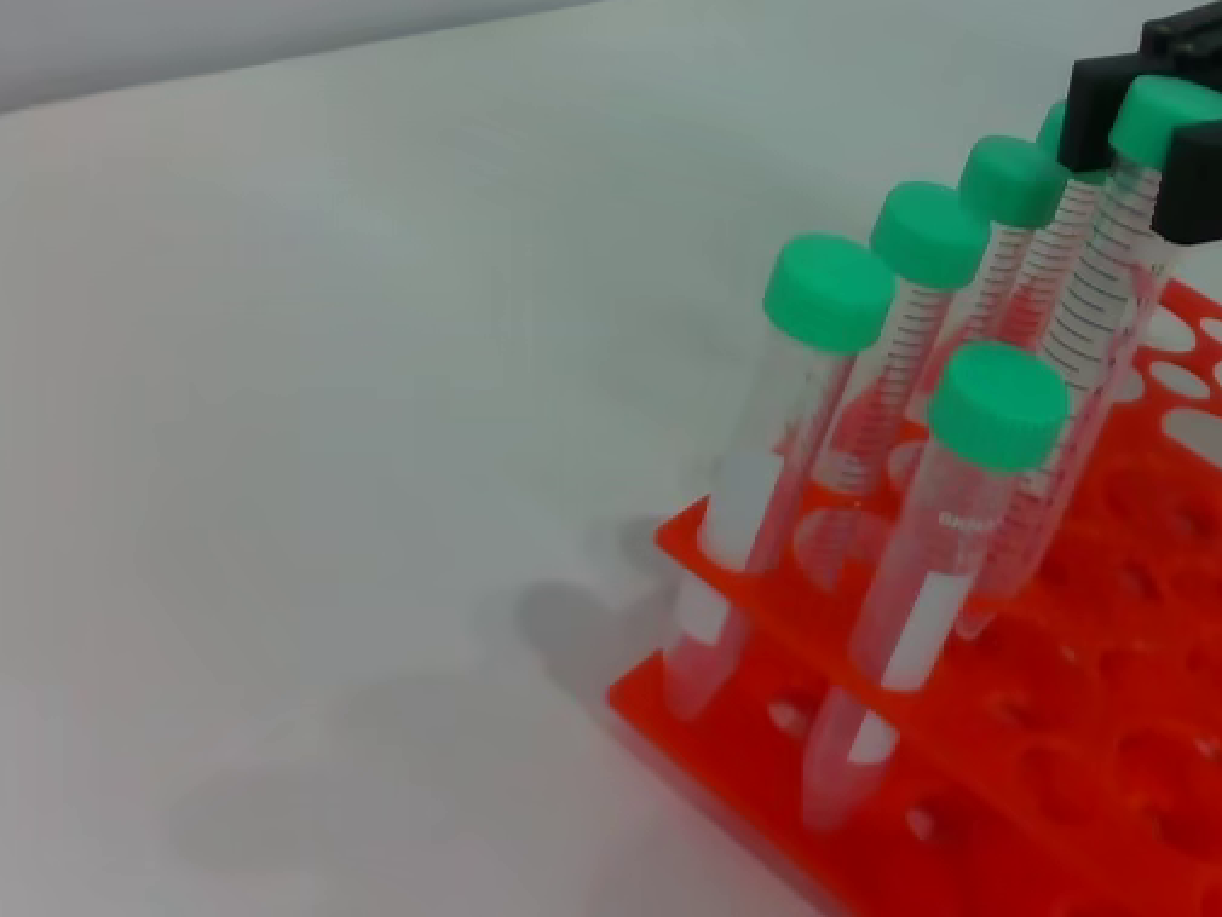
(1) In the wrist camera's frame, what's the left/right, up/down and forward/back translation from the green cap at (998, 407) to the test tube at (831, 289)? Answer in millimetres. No need to be exact. Use signs: + is right and up and forward. Format: JSON
Solution: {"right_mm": -24, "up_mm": 18, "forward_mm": 11}
(2) Is the green cap at (998, 407) narrow enough for fingers limited to a 40 mm opening? Format: JSON
Solution: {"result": true}
